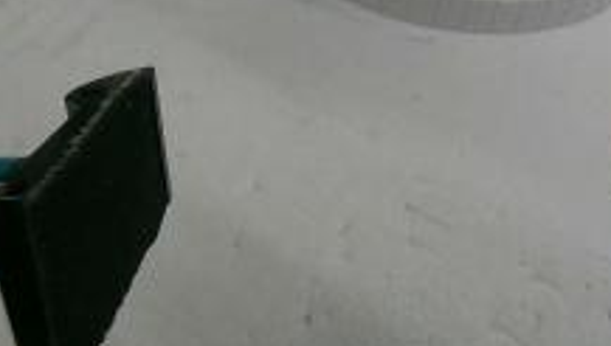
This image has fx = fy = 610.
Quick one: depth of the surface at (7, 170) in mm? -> about 83 millimetres
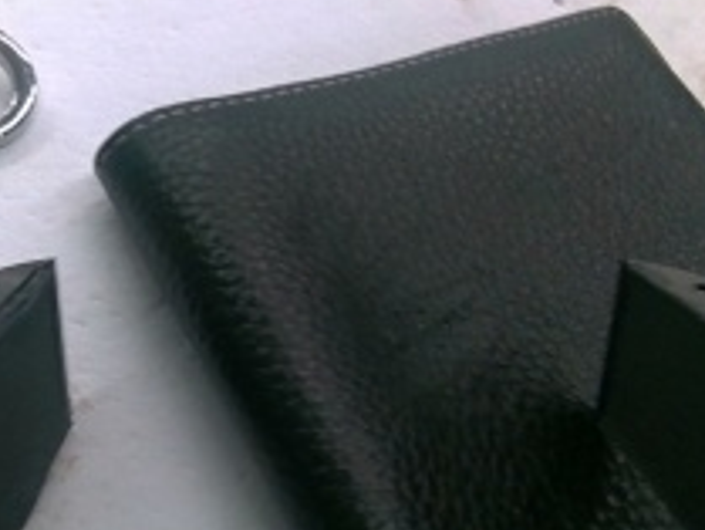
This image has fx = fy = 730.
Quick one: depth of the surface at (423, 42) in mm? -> about 162 millimetres
